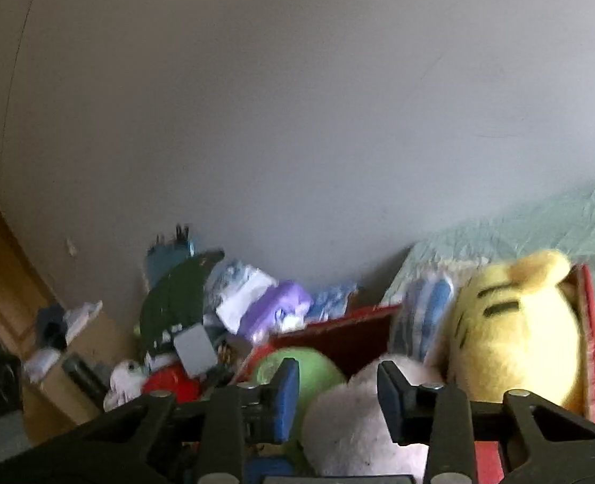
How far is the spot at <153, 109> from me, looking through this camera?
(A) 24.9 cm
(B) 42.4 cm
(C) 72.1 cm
C

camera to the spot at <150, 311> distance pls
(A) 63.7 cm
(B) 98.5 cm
A

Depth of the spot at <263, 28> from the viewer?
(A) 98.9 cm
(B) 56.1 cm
B

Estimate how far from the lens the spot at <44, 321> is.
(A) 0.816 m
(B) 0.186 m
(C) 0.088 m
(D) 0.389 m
A

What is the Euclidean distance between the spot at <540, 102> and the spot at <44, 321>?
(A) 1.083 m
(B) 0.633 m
A

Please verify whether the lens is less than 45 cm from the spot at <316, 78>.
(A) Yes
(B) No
B

